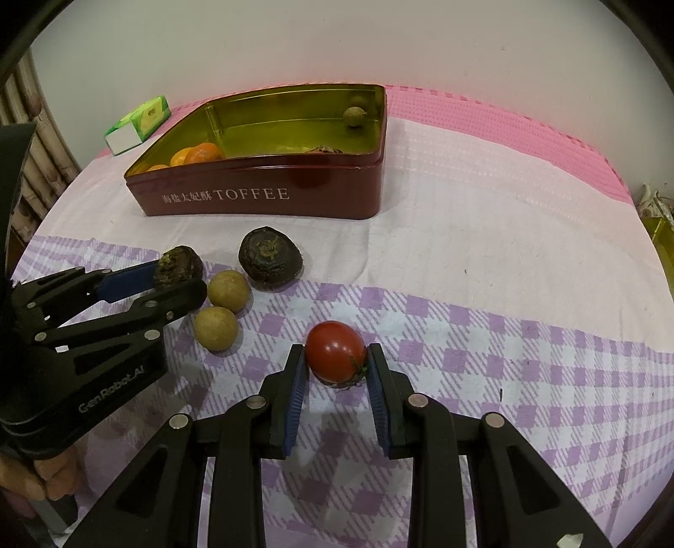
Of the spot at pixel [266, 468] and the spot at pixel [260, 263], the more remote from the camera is the spot at pixel [260, 263].
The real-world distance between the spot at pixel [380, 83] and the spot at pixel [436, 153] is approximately 25.3 cm.
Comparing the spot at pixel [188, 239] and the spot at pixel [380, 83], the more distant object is the spot at pixel [380, 83].
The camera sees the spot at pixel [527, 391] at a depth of 10.8 cm.
